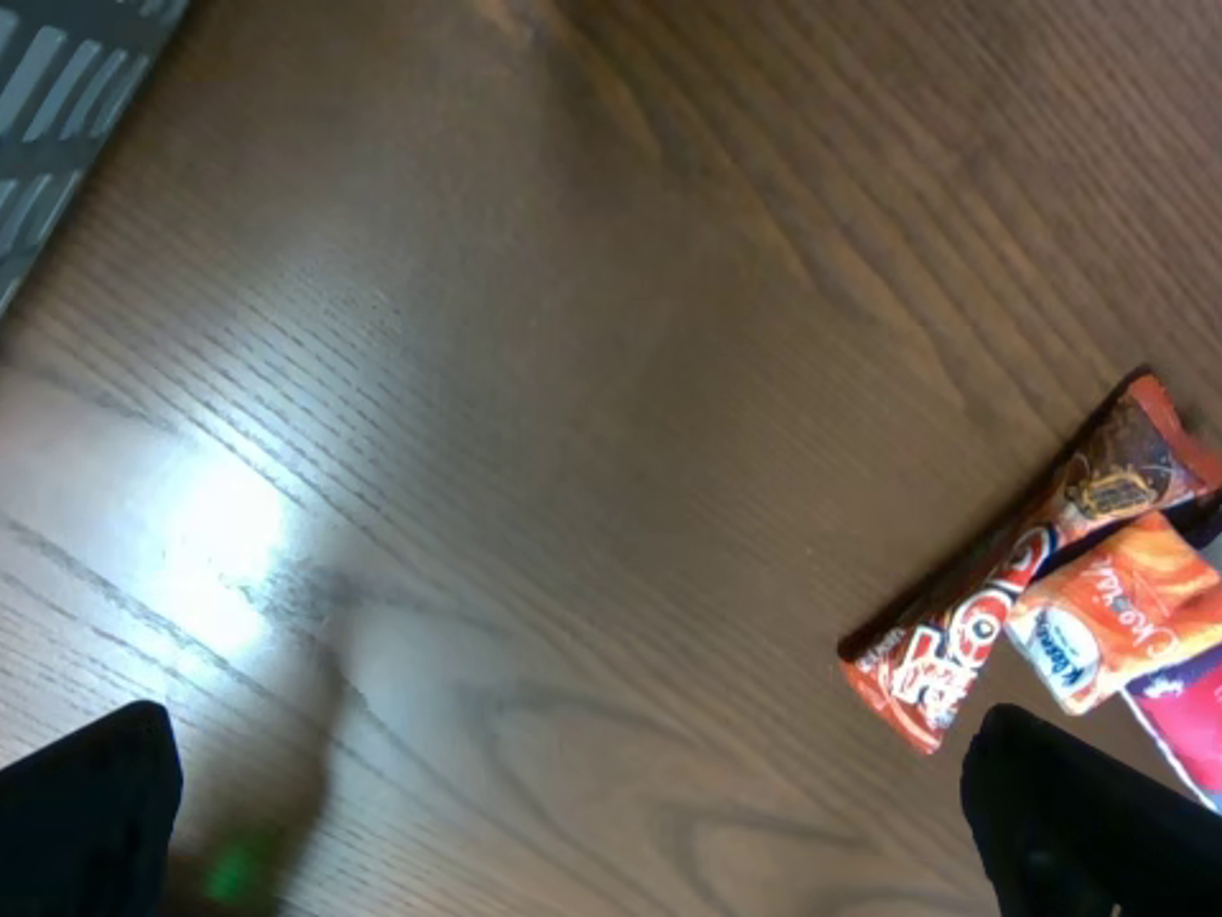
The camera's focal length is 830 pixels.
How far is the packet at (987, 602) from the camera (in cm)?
33.8
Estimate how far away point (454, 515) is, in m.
0.324
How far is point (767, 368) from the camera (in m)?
0.321
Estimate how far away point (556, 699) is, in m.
0.354
